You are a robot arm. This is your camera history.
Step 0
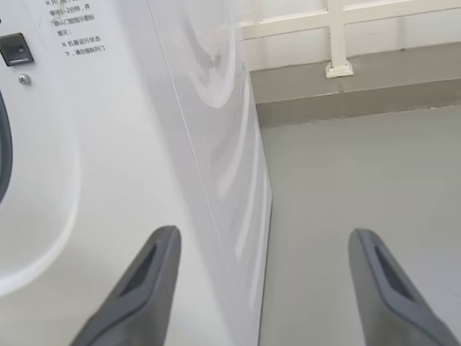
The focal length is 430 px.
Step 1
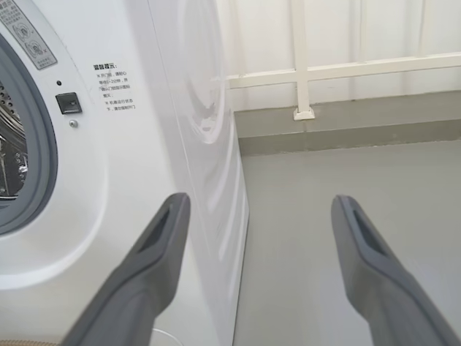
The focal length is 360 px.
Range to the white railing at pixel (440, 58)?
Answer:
I'd say 1050 millimeters.
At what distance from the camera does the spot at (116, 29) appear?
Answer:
Close to 310 millimeters.
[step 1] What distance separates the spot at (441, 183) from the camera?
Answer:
Around 904 millimeters.
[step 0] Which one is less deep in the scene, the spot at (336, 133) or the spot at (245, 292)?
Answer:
Should be the spot at (245, 292).
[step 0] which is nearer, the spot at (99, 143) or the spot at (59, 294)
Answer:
The spot at (99, 143) is closest.
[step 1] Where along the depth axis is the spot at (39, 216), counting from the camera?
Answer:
It's about 464 millimeters away.
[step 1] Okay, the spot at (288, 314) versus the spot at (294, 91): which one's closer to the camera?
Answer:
The closer one is the spot at (288, 314).
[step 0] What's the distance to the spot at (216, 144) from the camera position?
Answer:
About 464 millimeters from the camera.
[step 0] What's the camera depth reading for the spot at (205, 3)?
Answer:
Looks like 463 millimeters.
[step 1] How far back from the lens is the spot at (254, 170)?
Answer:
It's 1122 millimeters away.
